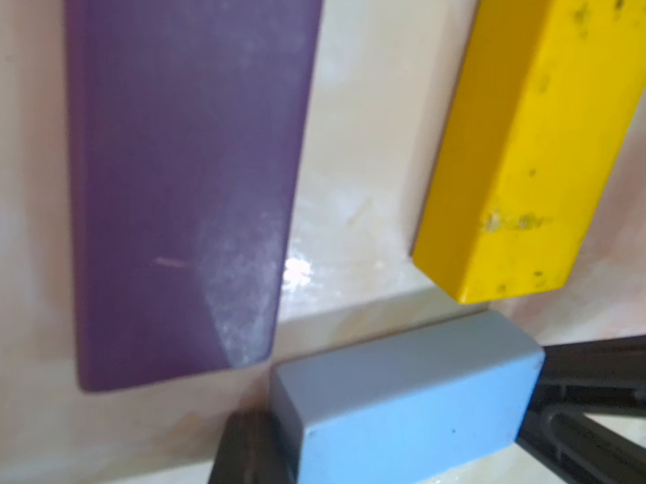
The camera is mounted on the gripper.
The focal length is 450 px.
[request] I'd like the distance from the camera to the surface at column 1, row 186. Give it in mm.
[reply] About 54 millimetres.
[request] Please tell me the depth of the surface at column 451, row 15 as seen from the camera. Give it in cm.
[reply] About 7.7 centimetres.
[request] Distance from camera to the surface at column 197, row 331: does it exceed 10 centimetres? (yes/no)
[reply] No.
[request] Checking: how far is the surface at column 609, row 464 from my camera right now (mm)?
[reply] About 110 millimetres.
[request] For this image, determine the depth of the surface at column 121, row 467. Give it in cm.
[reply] About 8.7 centimetres.
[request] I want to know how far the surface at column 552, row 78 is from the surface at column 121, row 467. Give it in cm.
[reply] About 10.0 centimetres.
